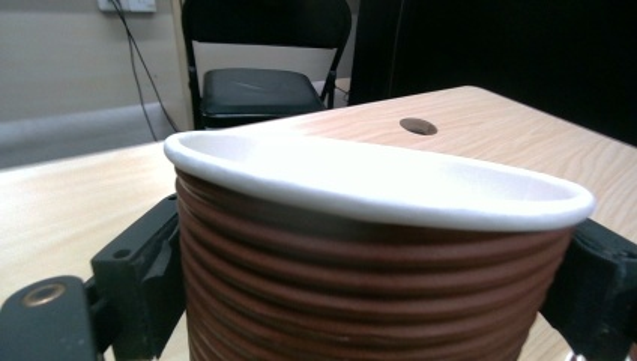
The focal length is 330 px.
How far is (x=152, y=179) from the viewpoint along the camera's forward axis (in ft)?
0.92

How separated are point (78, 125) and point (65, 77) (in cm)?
17.3

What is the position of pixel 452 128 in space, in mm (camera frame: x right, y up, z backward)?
(180, 70, -437)

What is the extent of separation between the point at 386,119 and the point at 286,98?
0.69 m

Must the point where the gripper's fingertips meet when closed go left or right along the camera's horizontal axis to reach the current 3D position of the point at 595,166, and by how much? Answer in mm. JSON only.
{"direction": "right", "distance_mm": 324}

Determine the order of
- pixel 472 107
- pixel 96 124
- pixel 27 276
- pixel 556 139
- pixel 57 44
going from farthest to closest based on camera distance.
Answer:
pixel 96 124 > pixel 57 44 > pixel 472 107 > pixel 556 139 > pixel 27 276

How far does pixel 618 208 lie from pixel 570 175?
0.06m

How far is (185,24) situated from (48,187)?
27.47 inches

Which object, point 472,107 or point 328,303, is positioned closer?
point 328,303

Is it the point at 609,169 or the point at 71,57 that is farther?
the point at 71,57

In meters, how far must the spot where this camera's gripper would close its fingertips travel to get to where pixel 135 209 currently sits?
0.20

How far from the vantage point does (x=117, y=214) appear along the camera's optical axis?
0.24m

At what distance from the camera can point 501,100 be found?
0.56m

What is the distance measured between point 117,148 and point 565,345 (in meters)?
1.48

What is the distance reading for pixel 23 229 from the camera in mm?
222

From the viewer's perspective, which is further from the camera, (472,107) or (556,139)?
(472,107)

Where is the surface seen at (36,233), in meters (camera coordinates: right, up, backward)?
(-0.192, -0.036, -0.221)

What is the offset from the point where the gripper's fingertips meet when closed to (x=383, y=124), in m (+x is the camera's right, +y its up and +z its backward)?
(0.075, 0.081, -0.310)

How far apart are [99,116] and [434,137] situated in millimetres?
1279

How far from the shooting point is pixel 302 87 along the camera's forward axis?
3.827ft

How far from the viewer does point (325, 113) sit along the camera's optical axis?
1.406ft

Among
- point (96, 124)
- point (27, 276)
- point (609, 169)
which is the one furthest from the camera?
point (96, 124)

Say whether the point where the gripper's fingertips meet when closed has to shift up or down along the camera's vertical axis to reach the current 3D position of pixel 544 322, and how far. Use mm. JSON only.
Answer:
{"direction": "down", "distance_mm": 82}

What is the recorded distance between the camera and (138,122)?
1.30m

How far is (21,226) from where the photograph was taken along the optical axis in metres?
0.22

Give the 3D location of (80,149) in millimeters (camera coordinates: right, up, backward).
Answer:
(-907, 118, -1231)

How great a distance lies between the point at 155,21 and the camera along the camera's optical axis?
117.7 cm
